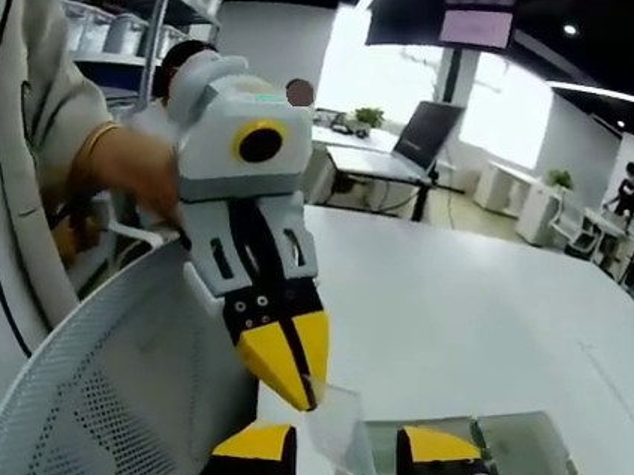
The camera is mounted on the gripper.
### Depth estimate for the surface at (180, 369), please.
Approximately 22.8 cm.

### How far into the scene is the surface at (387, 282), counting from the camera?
Approximately 52.8 cm.

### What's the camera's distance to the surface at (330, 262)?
Approximately 55.9 cm.

